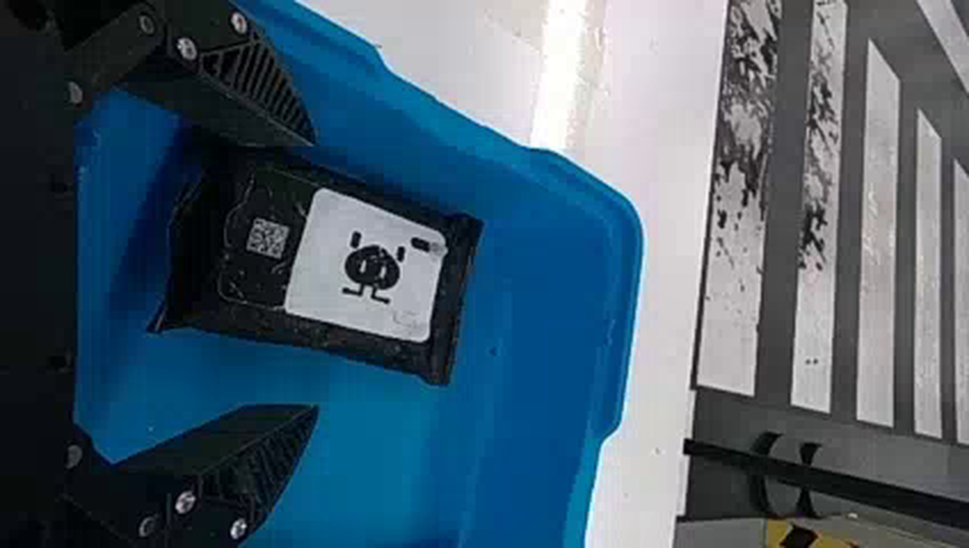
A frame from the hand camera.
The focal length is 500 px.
How long do you think the black package is?
Options: 80 millimeters | 129 millimeters
129 millimeters
Does the black package measure less than 110 millimeters from side to side?
Options: Yes | No
Yes
